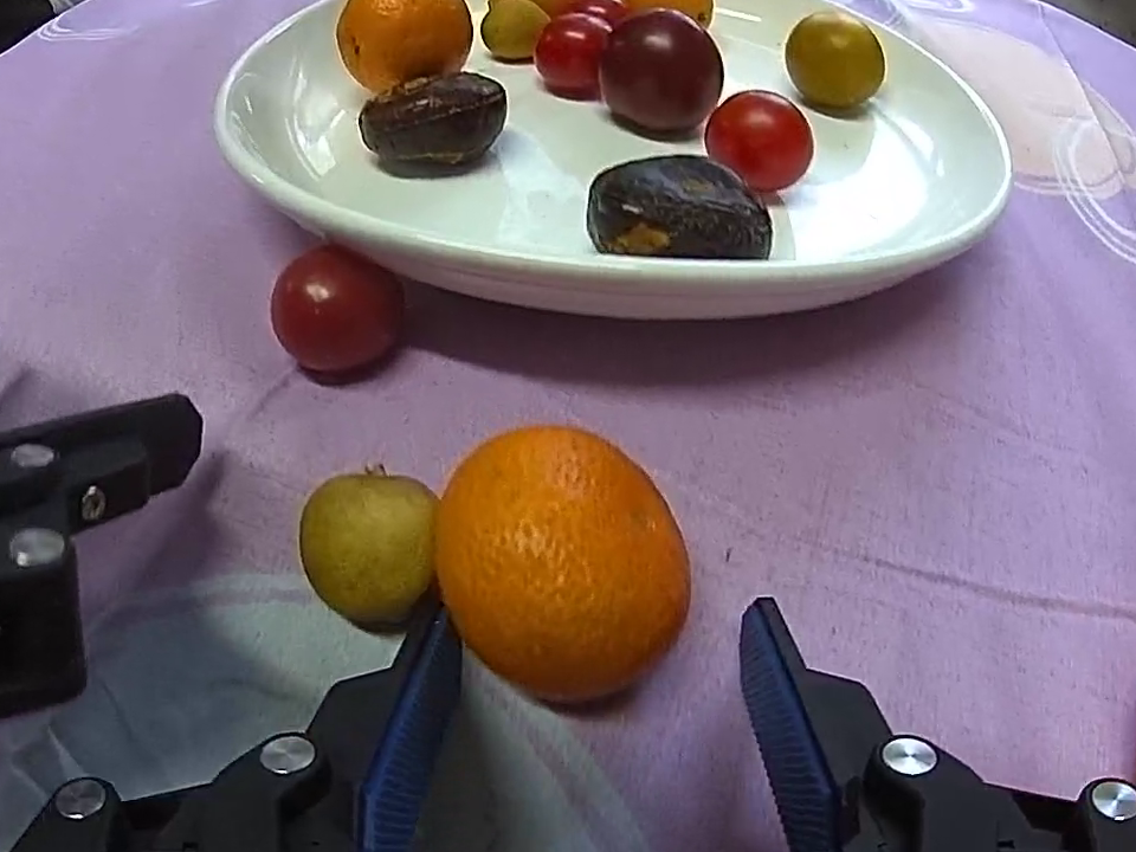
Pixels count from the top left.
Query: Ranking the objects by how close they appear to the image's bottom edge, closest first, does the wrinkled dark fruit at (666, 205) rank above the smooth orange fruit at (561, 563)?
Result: no
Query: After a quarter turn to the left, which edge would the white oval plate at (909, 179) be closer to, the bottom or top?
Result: top
